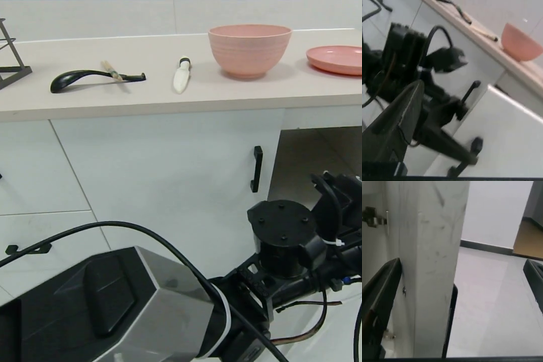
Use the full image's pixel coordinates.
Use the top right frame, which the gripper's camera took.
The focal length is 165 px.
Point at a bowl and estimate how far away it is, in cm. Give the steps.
Pixel: (522, 43)
Opposite edges: (502, 33), (535, 58)
Apparent size = √((535 − 502)² + (58 − 33)²) = 41 px
Physical size ≈ 12.4 cm
Distance from the camera = focal length × physical size ÷ apparent size = 165 × 12.4 ÷ 41 = 49.9 cm
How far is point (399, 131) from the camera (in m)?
0.084
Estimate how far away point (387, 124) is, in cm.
8.2
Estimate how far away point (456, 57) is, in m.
0.227
